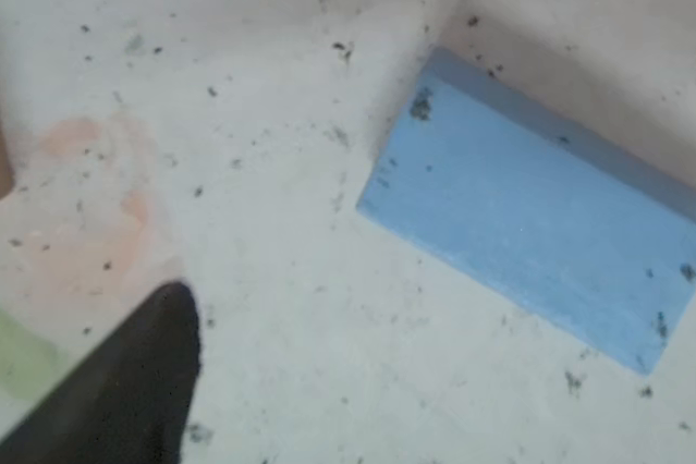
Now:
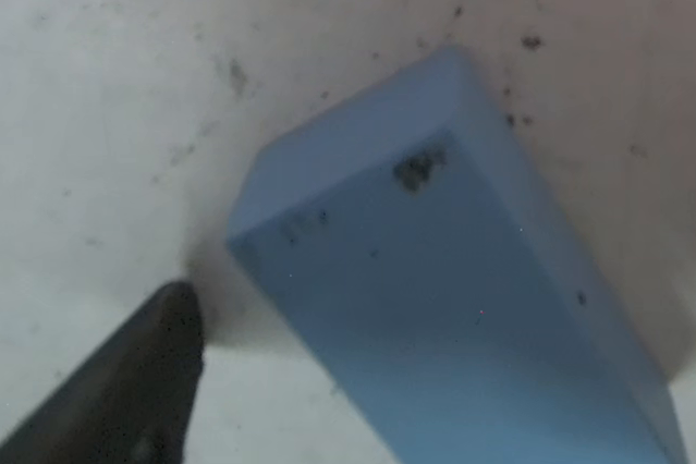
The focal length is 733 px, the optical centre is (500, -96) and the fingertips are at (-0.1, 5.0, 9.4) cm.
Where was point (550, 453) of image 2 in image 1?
[609, 250]
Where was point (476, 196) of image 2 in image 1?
[460, 104]
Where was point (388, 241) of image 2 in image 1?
[433, 157]
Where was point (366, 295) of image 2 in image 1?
[441, 198]
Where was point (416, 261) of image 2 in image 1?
[454, 161]
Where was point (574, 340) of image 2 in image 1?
[575, 166]
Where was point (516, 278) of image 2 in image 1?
[511, 139]
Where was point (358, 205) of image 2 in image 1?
[405, 144]
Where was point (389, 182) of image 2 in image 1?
[412, 121]
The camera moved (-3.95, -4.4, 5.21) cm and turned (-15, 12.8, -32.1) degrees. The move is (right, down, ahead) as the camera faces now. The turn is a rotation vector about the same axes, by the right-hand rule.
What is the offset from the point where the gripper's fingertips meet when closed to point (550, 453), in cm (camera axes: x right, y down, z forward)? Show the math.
In image 1: (609, 250)
Lens distortion: small
Without the rotation = (609, 250) rotated by (15, -12.8, 32.1) degrees = (313, 10)
Shift in y = 10 - 453 = -443 px
Pixels from centre = 10 - (-96) = 106 px
Depth = (focal length * move down - pixels from centre * move ahead) / shift = (733 * (-4.4) - 106 * 5.21) / (-443) = (-3225.2 - 552.26) / (-443) = -3777.46 / (-443) = 8.5 cm
Right of the camera ~ 0.6 cm
Down from the camera ~ 6.0 cm
From the fingertips = (right, down, depth) - fingertips = (0.6, 6.0, 8.5) - (-0.1, 5.0, 9.4) = (0.7, 1.0, -0.9) cm
If I closed now, would that point be between the fingertips? yes
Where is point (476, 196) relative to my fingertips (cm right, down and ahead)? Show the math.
In image 1: (460, 104)
Lens distortion: small
Without the rotation = (460, 104) rotated by (15, -12.8, 32.1) degrees = (251, -177)
Shift in y = -177 - 196 = -373 px
Pixels from centre = -177 - (-96) = -81 px
Depth = (focal length * move down - pixels from centre * move ahead) / shift = (733 * (-4.4) - (-81) * 5.21) / (-373) = (-3225.2 - (-422.01)) / (-373) = -2803.19 / (-373) = 7.5 cm
Right of the camera ~ -0.2 cm
Down from the camera ~ 2.8 cm
From the fingertips = (right, down, depth) - fingertips = (-0.2, 2.8, 7.5) - (-0.1, 5.0, 9.4) = (-0.1, -2.2, -1.9) cm
If I closed now, would that point be between the fingertips? no
